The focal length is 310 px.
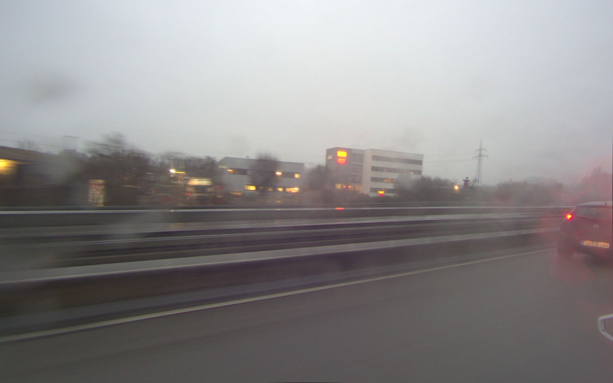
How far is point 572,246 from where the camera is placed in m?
6.46

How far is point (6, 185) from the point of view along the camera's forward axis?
1547 cm

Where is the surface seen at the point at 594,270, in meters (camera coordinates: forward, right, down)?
(6.24, 5.66, 1.47)

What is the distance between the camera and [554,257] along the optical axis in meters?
6.74

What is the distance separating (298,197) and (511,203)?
17353 mm

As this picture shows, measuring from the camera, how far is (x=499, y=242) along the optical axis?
31.4 feet

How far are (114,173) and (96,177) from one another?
857mm

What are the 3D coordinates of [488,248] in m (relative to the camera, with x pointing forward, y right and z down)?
(8.79, 5.04, 1.46)

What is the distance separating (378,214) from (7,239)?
6.73 metres

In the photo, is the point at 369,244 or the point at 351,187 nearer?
the point at 369,244

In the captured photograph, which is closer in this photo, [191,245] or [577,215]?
[191,245]

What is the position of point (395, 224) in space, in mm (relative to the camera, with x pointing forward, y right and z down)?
(7697, 2128, 727)

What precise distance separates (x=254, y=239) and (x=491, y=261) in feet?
17.2

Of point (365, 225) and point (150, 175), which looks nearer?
point (365, 225)

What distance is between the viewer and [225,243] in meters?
5.53

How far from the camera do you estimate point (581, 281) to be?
20.7 ft

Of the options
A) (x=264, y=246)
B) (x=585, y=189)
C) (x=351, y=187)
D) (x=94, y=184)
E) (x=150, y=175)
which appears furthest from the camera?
(x=351, y=187)

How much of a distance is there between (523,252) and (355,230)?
12.8 feet

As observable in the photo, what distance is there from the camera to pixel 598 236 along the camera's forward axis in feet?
20.3

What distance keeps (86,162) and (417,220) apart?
57.7 feet

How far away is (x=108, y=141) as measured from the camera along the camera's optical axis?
107 feet

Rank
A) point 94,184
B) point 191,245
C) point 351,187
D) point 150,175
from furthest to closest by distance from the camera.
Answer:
point 351,187, point 150,175, point 94,184, point 191,245

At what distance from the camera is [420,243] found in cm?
853
